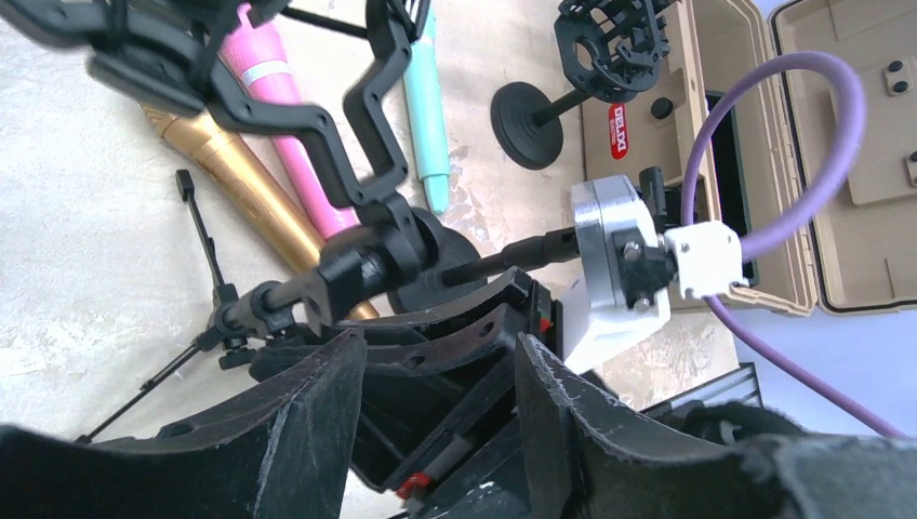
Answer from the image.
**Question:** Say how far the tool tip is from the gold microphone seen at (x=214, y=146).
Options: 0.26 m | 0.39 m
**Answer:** 0.26 m

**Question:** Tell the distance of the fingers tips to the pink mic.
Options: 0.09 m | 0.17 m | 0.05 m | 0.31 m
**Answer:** 0.31 m

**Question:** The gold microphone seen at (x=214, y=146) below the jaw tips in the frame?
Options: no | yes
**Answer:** no

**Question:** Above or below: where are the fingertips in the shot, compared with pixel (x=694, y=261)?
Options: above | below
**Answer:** below

